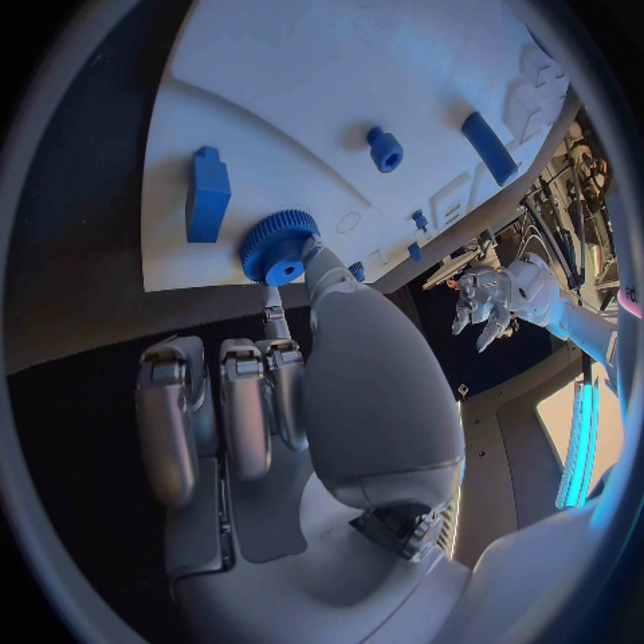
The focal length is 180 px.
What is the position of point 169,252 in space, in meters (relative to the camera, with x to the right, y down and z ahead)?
(-0.087, -0.032, 0.083)

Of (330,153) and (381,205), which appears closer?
(330,153)

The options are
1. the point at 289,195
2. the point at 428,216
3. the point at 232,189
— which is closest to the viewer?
the point at 232,189

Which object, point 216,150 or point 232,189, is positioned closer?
point 216,150

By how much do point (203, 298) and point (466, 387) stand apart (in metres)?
3.26

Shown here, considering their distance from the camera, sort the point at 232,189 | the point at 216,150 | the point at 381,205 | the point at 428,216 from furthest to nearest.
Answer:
1. the point at 428,216
2. the point at 381,205
3. the point at 232,189
4. the point at 216,150

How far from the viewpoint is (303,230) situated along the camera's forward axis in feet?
0.36

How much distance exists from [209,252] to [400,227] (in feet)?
0.66

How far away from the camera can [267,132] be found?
0.06 metres

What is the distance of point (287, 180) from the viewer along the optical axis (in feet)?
0.28

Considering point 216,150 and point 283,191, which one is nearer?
point 216,150

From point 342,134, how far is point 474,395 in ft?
10.98

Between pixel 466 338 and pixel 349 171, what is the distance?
309.9cm

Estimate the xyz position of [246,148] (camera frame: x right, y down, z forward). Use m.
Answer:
(-0.029, -0.058, 0.059)

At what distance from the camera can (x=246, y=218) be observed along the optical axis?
0.09 meters

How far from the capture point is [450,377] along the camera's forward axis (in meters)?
2.25

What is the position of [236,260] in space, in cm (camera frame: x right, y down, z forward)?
(-6.0, -3.6, 12.5)

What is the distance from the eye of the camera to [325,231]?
0.468ft

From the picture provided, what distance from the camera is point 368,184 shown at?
9.5 centimetres

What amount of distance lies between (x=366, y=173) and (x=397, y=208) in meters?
0.08

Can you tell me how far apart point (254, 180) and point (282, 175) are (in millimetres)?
15

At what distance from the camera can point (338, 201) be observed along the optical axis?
0.12 meters

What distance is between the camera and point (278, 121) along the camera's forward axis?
46 mm
